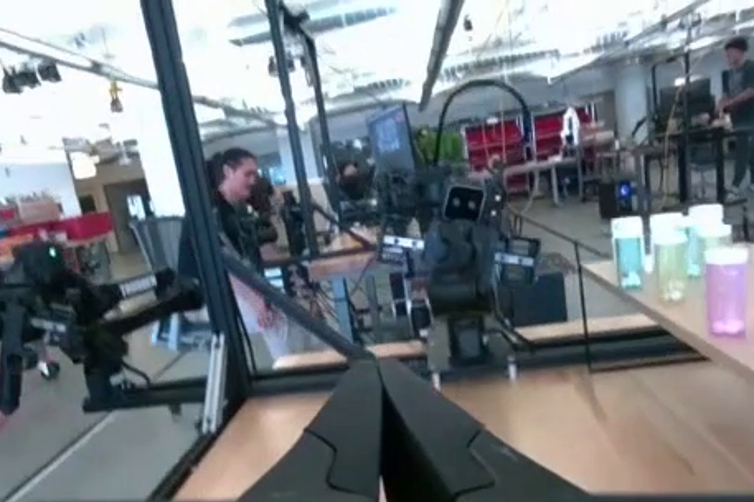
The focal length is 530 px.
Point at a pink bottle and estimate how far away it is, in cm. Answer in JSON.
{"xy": [726, 258], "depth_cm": 38.2}
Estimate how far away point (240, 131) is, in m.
4.444
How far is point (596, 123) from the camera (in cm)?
435.1
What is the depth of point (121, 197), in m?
4.508
